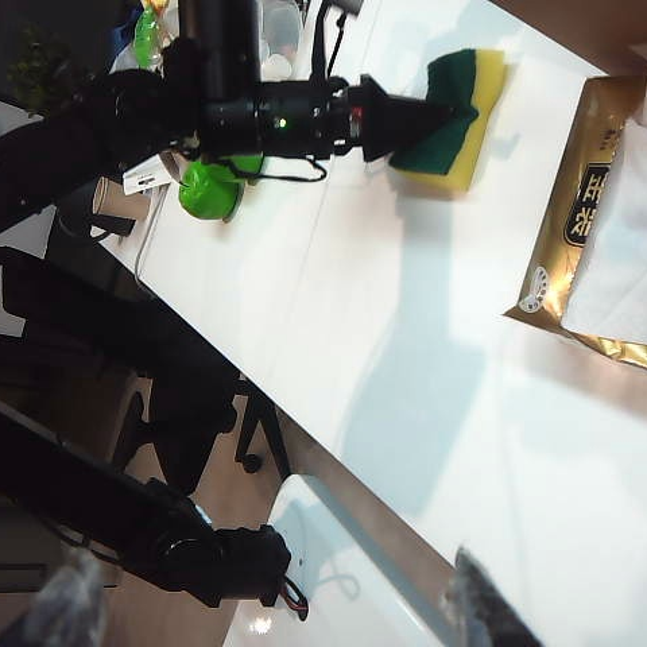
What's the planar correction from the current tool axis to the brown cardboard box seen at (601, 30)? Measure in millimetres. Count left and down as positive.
(-124, -48)
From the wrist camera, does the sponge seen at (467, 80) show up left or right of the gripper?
right
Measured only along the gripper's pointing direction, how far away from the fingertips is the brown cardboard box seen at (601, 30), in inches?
9.8
